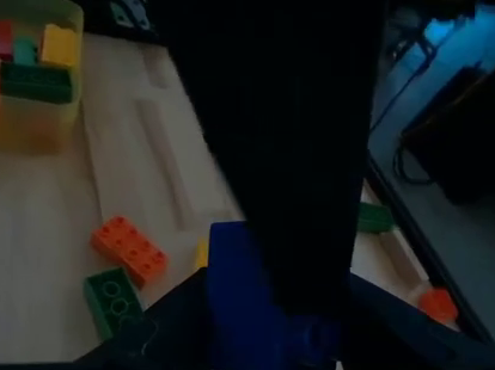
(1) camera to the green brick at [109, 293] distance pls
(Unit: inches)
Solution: Approximately 12.2 in.
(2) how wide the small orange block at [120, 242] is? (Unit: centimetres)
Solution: Something like 3.2 cm.
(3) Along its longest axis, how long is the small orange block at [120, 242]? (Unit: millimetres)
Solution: Around 65 mm, longest side.
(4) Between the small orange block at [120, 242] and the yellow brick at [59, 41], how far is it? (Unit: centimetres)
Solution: ~24.8 cm
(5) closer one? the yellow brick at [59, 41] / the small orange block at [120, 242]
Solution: Should be the small orange block.
